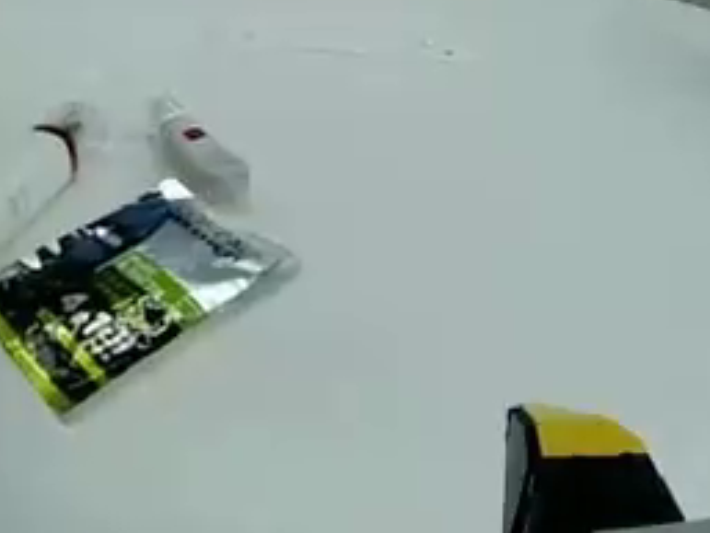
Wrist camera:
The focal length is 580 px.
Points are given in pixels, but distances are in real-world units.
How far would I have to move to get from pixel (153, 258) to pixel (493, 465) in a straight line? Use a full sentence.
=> The actual distance between pixel (153, 258) and pixel (493, 465) is close to 8.5 inches.
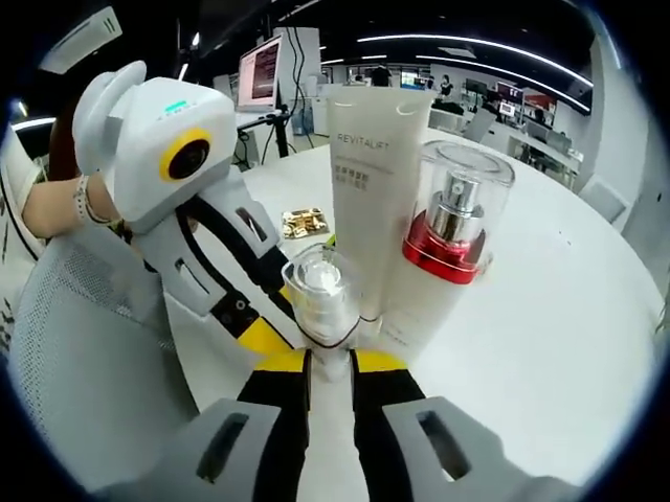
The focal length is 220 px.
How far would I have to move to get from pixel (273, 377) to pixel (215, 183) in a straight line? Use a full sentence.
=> The actual distance between pixel (273, 377) and pixel (215, 183) is close to 4.6 inches.
